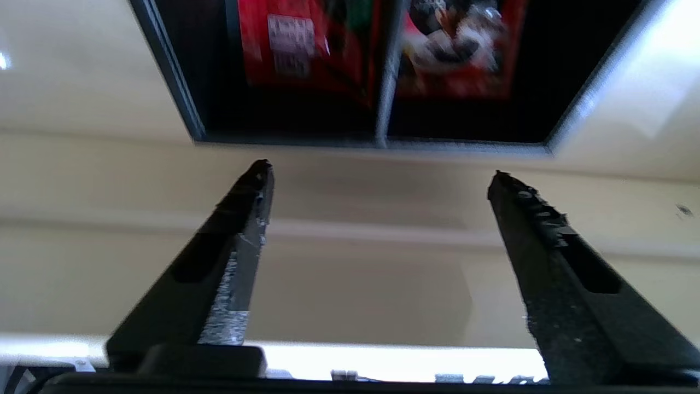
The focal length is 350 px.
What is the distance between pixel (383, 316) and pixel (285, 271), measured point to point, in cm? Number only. 5.2
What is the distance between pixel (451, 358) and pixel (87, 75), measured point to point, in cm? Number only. 23.4
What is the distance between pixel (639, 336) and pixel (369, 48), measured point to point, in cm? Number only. 14.3
